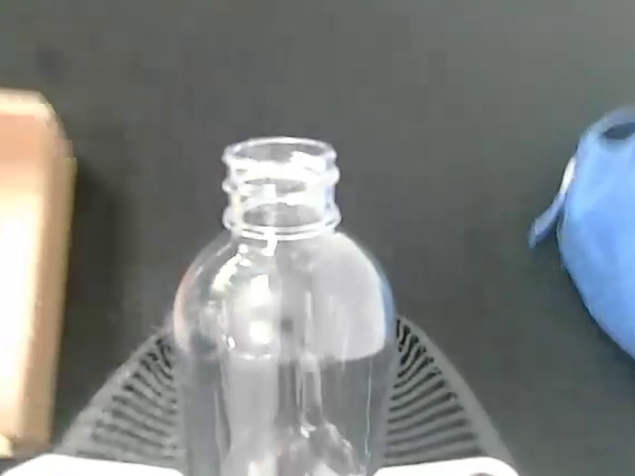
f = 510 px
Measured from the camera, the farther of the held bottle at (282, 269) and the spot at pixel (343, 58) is the spot at pixel (343, 58).
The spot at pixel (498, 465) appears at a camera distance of 7.9 centimeters.
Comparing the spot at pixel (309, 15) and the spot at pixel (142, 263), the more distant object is the spot at pixel (309, 15).
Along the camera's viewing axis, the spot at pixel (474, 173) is 33.2 centimeters out.
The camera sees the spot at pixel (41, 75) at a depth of 29.9 centimeters.
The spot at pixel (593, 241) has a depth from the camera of 29.6 centimeters.
